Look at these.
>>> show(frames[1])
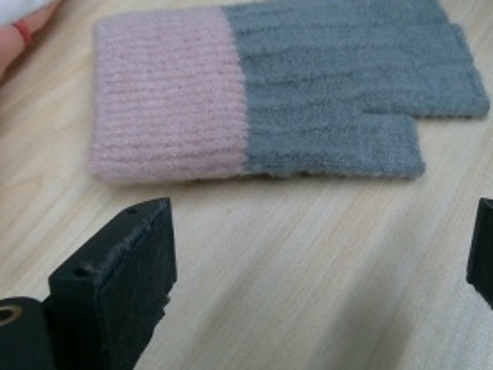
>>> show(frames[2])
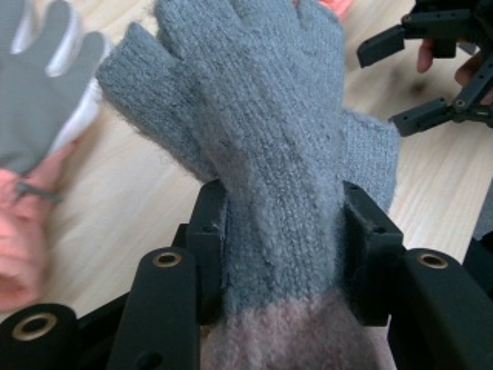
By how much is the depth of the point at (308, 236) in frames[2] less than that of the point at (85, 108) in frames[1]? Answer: 8.5 cm.
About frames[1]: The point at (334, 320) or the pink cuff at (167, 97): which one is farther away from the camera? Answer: The pink cuff at (167, 97).
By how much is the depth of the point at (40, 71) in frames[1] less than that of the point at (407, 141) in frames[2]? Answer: 13.0 cm.
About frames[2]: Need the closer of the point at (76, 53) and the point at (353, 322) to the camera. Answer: The point at (353, 322).
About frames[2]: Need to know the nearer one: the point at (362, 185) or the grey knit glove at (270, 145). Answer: The grey knit glove at (270, 145).
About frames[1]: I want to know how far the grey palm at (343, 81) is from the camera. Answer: 15.3 cm.
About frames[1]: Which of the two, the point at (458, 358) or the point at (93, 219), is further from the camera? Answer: The point at (93, 219).
